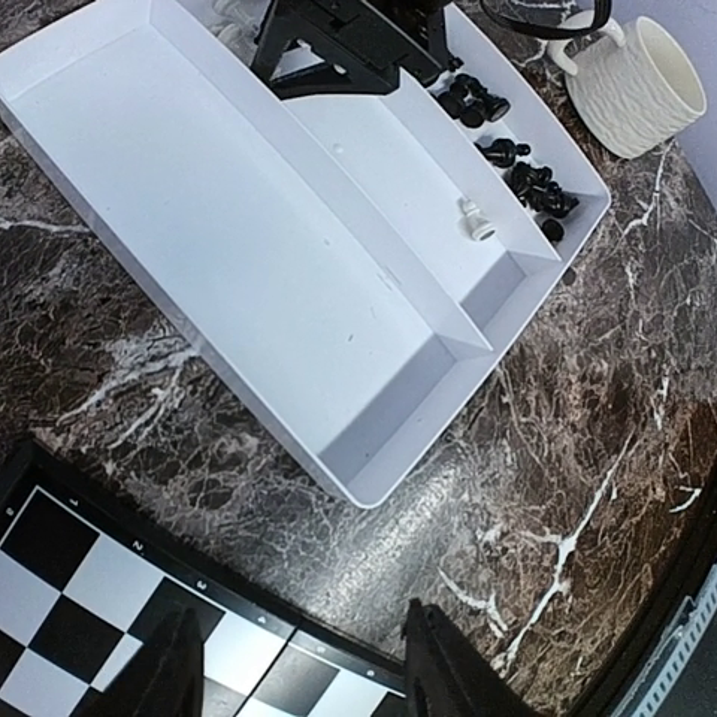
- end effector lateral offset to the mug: Right by 249 millimeters.
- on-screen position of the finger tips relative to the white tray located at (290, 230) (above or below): Below.
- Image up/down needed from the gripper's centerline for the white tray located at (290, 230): Up.
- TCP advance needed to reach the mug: 279 millimeters.
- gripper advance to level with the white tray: 189 millimeters.
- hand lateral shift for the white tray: Left by 4 millimeters.
